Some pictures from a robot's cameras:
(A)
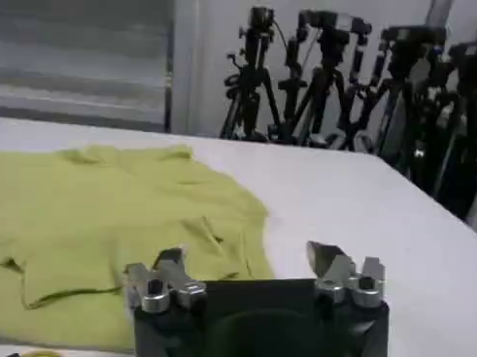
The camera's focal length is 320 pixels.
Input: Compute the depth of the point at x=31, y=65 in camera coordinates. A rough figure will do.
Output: About 127 centimetres
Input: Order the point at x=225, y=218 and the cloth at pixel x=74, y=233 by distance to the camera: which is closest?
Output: The cloth at pixel x=74, y=233
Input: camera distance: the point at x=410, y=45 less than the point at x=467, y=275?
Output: No
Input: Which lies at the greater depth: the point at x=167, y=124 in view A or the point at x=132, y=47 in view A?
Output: The point at x=132, y=47 in view A
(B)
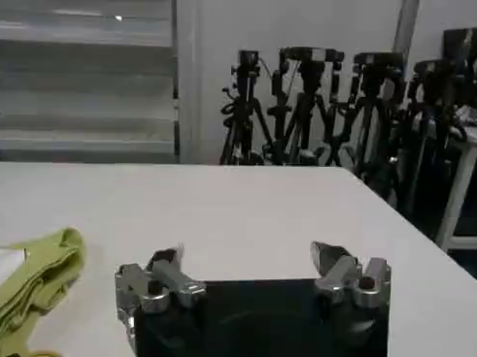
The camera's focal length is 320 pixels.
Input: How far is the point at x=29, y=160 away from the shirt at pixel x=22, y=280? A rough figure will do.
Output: About 139 centimetres
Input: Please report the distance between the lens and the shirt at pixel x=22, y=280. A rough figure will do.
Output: About 32 centimetres
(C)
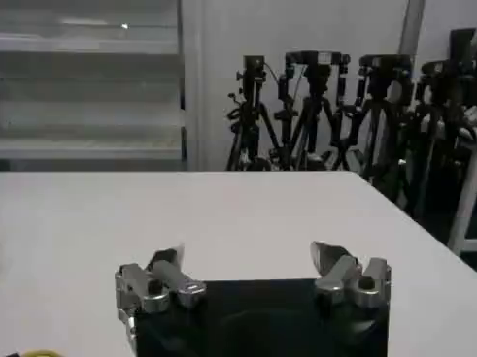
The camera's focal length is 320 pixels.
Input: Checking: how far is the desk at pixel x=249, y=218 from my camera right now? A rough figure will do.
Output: About 54 centimetres
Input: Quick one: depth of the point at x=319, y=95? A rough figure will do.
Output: About 130 centimetres
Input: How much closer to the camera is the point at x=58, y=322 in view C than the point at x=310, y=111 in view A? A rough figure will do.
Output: 82 centimetres
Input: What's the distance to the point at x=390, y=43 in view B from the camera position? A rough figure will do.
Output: About 167 centimetres
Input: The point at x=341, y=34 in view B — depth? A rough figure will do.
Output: About 163 centimetres
